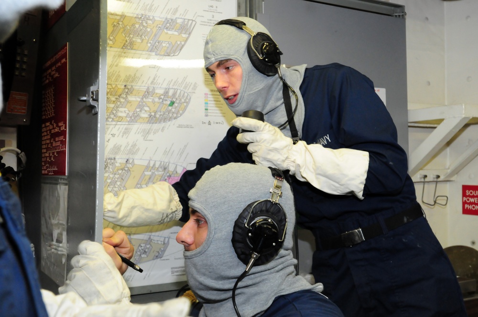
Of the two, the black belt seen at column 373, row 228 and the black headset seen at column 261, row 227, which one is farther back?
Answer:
My answer is the black belt.
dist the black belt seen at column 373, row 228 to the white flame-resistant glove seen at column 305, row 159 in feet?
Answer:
Roughly 1 foot.
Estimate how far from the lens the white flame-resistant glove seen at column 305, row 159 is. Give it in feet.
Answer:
It's about 5 feet away.
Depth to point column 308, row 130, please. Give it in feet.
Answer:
5 feet, roughly.
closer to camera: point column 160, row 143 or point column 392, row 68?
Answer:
It looks like point column 160, row 143 is nearer.
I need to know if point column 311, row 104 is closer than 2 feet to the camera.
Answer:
nope
